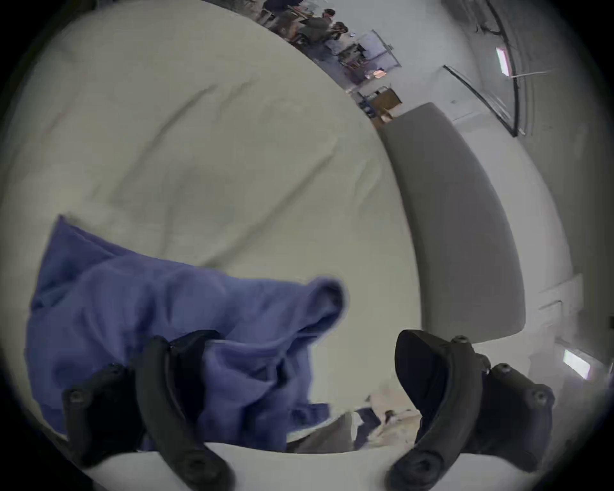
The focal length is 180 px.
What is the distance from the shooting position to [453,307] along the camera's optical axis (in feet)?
1.854

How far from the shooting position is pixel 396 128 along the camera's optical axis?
0.990m

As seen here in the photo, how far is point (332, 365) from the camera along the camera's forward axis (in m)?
0.227

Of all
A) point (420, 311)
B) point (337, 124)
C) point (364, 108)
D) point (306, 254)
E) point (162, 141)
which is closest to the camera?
point (162, 141)

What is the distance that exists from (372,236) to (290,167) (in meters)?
0.264

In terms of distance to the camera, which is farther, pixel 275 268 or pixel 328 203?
pixel 328 203

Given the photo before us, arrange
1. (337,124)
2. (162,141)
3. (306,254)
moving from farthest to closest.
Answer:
(337,124) > (306,254) > (162,141)

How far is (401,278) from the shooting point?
1.719 feet

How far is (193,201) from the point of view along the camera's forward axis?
5.92 inches

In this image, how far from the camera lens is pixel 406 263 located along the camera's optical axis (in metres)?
0.616

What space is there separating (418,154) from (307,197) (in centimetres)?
96.6

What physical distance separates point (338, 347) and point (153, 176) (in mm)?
316

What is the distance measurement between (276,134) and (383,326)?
17.54 inches

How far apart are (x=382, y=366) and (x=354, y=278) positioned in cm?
22.9

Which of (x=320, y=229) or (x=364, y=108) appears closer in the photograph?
(x=320, y=229)

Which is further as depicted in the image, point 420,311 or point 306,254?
point 420,311

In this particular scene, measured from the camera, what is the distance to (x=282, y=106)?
30.5 cm

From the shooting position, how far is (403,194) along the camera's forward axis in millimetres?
870

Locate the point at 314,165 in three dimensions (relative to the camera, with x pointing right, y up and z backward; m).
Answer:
(0.013, 0.151, -0.320)

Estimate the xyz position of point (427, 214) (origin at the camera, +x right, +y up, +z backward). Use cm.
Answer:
(58.1, 15.5, -74.9)

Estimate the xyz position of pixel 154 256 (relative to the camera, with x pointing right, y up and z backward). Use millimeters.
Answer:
(-123, -8, -114)

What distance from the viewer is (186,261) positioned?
0.438 feet

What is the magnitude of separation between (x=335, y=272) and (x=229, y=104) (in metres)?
0.313
